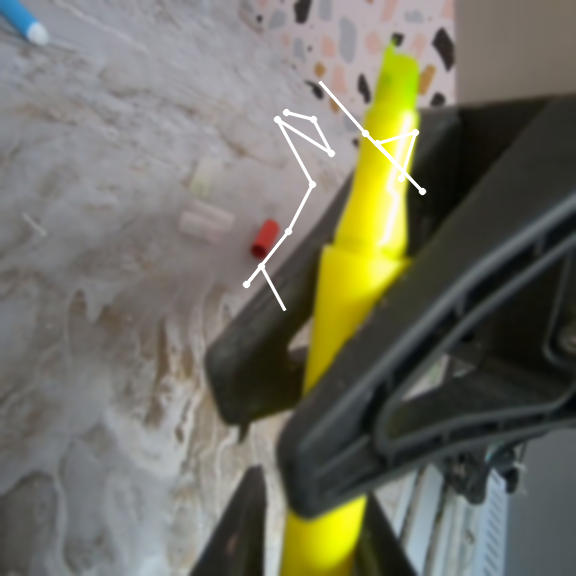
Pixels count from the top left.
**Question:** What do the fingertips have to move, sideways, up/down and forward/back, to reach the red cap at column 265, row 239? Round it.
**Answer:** 1 inch left, 0 inches up, 9 inches forward

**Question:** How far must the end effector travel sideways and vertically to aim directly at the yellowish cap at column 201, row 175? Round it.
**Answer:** 4 inches left, 2 inches up

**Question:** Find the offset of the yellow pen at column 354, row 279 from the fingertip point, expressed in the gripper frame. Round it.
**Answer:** 0 inches right, 3 inches up, 0 inches back

